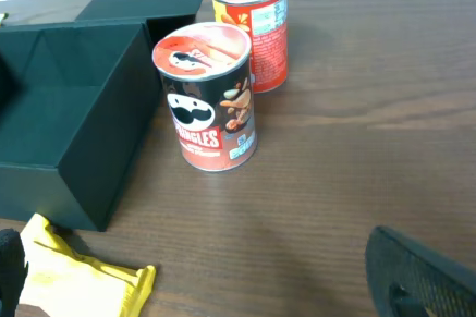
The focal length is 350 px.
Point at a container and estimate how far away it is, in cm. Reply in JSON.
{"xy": [200, 53], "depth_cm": 25.0}
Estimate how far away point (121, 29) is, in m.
0.351
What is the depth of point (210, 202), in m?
0.273
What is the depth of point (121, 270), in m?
0.223
